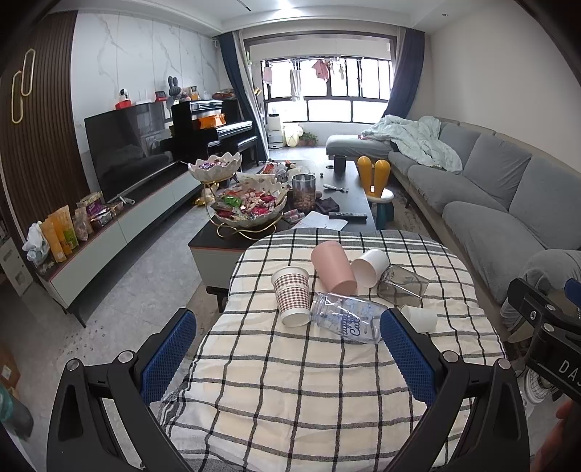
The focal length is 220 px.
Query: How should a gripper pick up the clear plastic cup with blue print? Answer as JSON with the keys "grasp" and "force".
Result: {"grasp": "close the jaws around the middle of its side", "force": "light, so the thin plastic isn't crushed"}
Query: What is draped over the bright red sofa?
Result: The sofa is grey; a pale blanket is on it.
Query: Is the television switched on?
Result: No, the television screen is dark.
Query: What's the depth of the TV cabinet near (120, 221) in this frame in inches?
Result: 46.7 in
